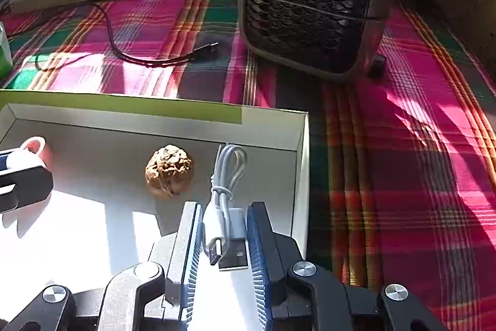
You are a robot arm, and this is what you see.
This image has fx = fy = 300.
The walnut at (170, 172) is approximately 1 inch in width.
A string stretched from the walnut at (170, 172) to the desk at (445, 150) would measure 8 inches.
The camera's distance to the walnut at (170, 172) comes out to 6 inches.
